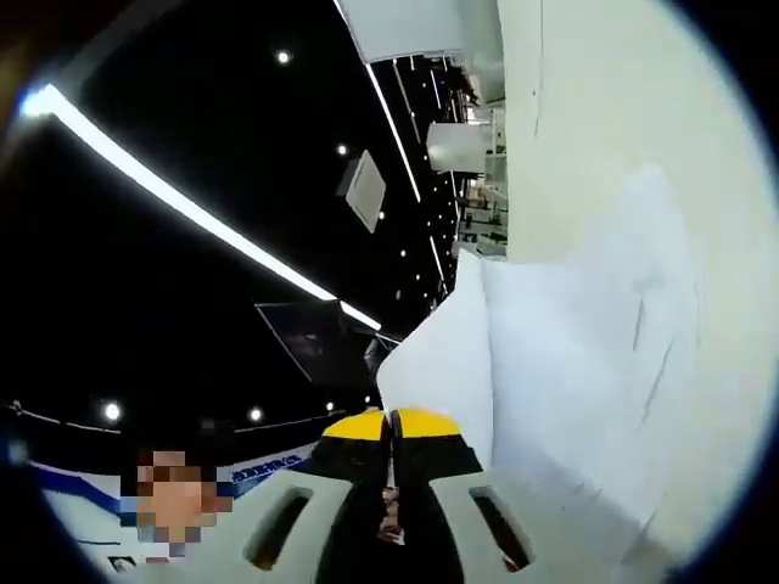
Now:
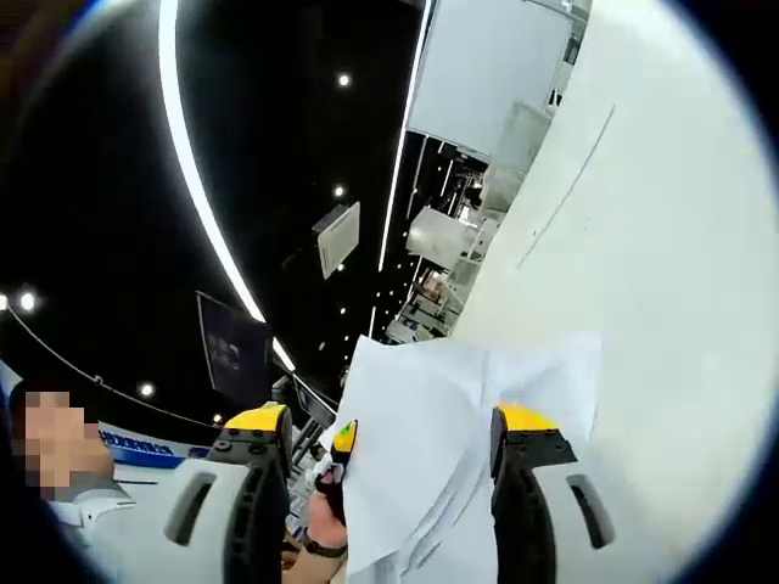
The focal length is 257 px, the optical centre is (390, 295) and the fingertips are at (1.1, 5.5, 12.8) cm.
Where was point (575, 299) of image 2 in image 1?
[611, 132]
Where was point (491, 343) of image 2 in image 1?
[549, 224]
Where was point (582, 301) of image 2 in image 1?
[618, 130]
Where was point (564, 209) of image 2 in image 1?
[547, 51]
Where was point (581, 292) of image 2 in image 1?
[612, 123]
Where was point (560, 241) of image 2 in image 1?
[560, 86]
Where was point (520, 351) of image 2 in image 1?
[584, 220]
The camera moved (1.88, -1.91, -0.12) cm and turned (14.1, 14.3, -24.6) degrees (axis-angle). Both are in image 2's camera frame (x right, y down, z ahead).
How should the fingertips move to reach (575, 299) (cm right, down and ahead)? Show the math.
Same point in image 1: (611, 132)
Lens distortion: too large to triangulate
Depth by eye ~ 14.5 cm
Right of the camera ~ 12.8 cm
Down from the camera ~ 0.3 cm
From the fingertips = (right, down, depth) - fingertips = (12.8, 0.3, 14.5) - (1.1, 5.5, 12.8) = (11.7, -5.2, 1.7) cm
Between the fingers? no
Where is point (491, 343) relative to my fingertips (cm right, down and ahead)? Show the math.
Same point in image 1: (549, 224)
Lens distortion: too large to triangulate
Depth by eye ~ 31.4 cm
Right of the camera ~ 13.2 cm
Down from the camera ~ 6.3 cm
From the fingertips = (right, down, depth) - fingertips = (13.2, 6.3, 31.4) - (1.1, 5.5, 12.8) = (12.1, 0.8, 18.6) cm
Between the fingers? no
